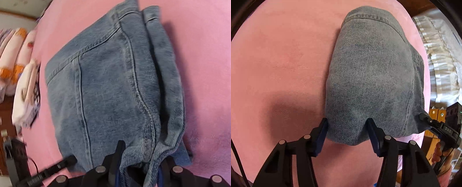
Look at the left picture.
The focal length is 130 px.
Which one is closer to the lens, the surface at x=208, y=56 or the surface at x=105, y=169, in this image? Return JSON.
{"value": "surface at x=105, y=169"}
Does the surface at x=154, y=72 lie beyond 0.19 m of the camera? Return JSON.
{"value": false}
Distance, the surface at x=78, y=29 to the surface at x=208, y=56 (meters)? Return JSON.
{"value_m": 0.356}
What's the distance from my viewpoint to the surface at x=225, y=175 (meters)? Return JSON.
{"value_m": 0.087}
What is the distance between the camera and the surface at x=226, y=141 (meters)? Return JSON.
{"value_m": 0.096}
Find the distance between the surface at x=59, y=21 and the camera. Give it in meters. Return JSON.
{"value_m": 0.568}
